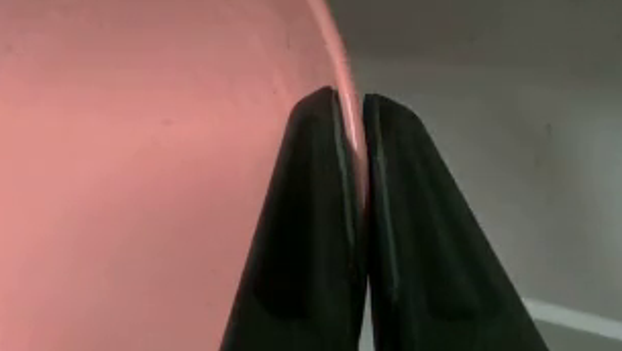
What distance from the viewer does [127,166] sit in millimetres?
180

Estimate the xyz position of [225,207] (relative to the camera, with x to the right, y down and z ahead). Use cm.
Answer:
(-2.1, 0.7, 16.2)

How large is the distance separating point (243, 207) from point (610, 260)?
0.440ft

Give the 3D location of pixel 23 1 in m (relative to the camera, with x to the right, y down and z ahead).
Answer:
(-0.081, -0.049, 0.183)

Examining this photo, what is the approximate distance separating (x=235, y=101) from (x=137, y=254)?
0.051 m

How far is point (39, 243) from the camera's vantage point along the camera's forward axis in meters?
0.191

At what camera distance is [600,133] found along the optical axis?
0.248m

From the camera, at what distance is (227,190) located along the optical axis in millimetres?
161

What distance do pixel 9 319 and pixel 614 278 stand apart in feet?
0.615

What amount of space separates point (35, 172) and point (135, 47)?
0.166 ft

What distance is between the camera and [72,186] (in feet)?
0.616

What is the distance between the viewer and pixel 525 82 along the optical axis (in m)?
0.260

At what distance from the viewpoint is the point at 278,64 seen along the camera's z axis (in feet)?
0.484

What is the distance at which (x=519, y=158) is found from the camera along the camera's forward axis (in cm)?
24.9

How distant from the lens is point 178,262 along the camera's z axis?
0.555 feet

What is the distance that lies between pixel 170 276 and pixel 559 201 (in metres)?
0.142

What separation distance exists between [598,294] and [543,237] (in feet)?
0.083

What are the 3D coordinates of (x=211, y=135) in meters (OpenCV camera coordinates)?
(-0.025, -0.010, 0.165)
